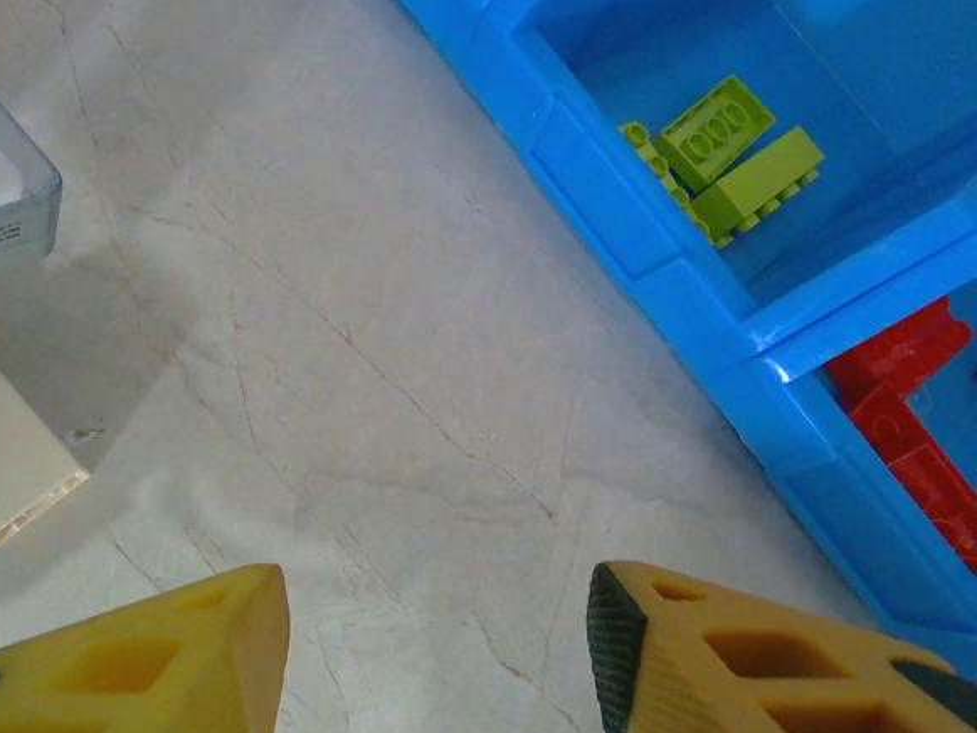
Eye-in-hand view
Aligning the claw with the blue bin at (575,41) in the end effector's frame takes 5.8 centimeters right and 6.7 centimeters up.
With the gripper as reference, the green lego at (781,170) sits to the right.
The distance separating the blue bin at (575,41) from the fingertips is 25.2 centimeters.
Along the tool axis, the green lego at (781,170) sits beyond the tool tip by 21.8 centimeters.
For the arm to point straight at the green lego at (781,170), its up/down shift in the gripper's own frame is 1.8 centimeters up.
